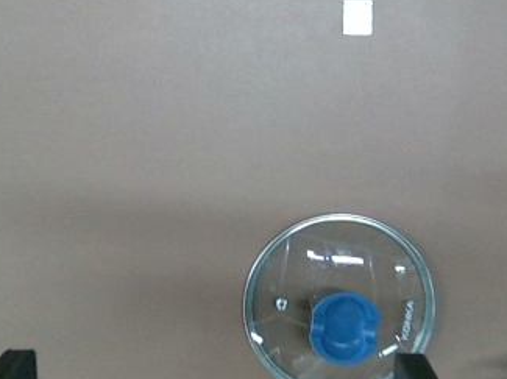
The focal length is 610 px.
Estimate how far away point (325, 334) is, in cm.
49.3
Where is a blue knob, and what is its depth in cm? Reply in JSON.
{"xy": [347, 317], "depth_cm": 49.5}
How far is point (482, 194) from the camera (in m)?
0.53
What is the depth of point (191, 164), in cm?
53.3
